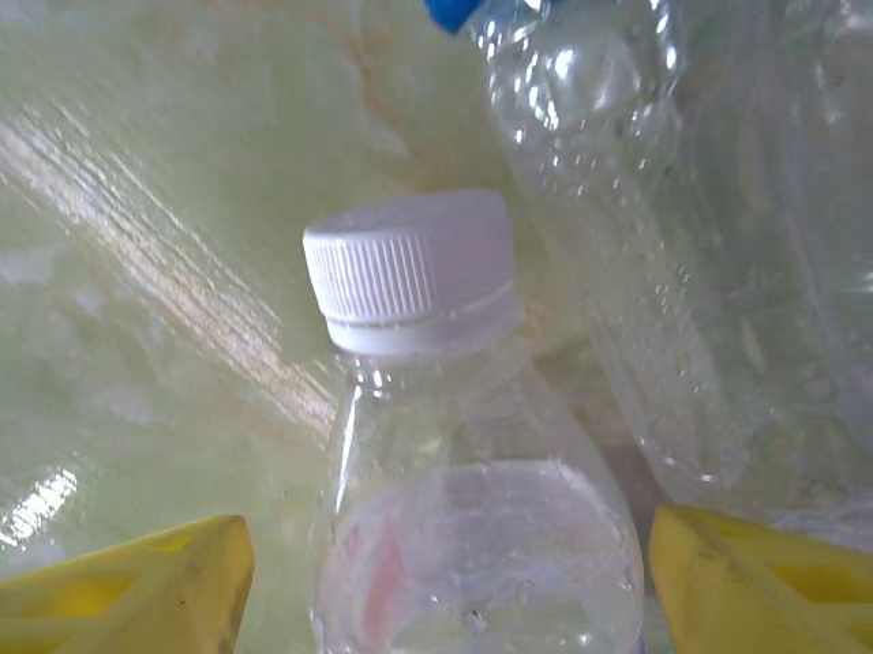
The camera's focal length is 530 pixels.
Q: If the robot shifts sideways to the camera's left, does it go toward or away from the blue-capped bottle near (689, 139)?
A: away from
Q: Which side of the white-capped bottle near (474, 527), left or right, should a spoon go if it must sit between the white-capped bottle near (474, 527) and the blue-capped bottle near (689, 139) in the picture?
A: right
